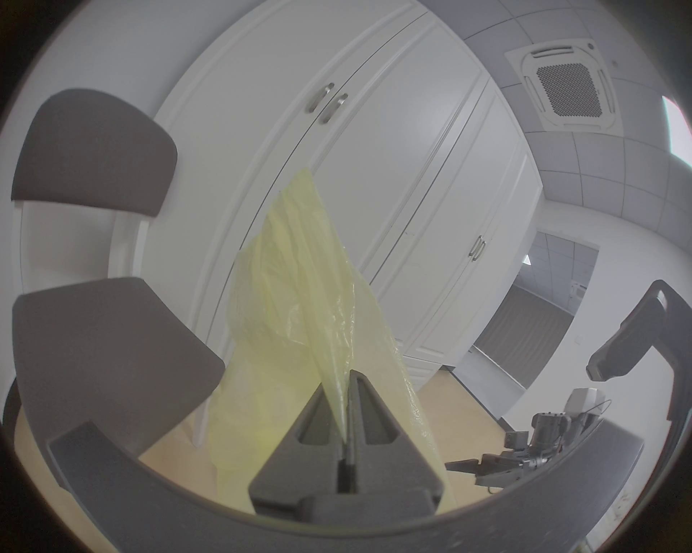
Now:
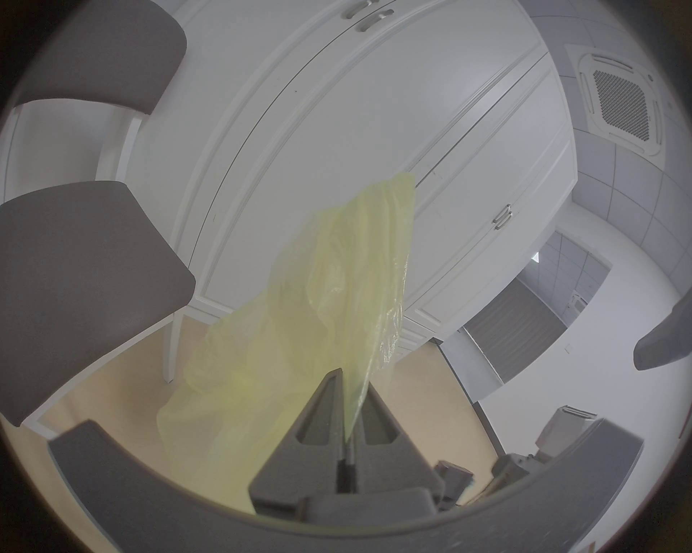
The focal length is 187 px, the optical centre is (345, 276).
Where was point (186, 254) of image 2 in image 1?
[203, 334]
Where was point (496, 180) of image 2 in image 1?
[463, 220]
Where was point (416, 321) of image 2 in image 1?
[420, 358]
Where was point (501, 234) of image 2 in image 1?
[479, 262]
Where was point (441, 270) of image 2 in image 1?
[431, 309]
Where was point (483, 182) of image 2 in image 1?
[451, 226]
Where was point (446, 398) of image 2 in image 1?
[469, 421]
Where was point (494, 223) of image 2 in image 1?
[471, 255]
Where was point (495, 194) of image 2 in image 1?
[464, 232]
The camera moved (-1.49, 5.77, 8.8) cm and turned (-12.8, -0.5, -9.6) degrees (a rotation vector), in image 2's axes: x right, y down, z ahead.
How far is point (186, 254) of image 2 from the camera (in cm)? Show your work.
In image 1: (203, 334)
Lens distortion: too large to triangulate
Depth by eye ≈ 43.0 cm
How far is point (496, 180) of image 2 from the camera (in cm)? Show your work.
In image 1: (463, 220)
Lens distortion: too large to triangulate
Depth by eye ≈ 49.2 cm
